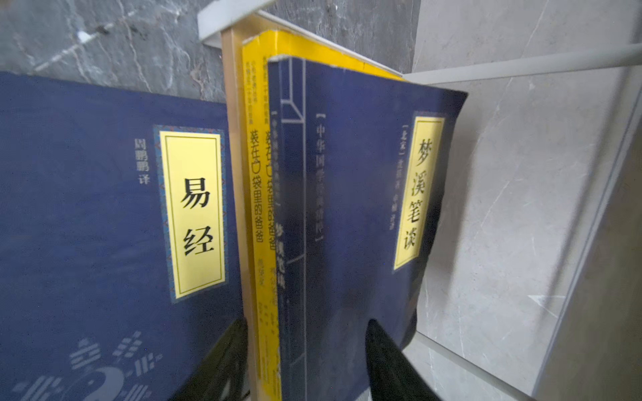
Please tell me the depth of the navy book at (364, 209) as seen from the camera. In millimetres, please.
116 millimeters
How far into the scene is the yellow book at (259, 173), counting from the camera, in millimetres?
120 millimeters
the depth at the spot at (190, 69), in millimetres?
129 millimeters
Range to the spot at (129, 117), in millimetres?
104 millimeters
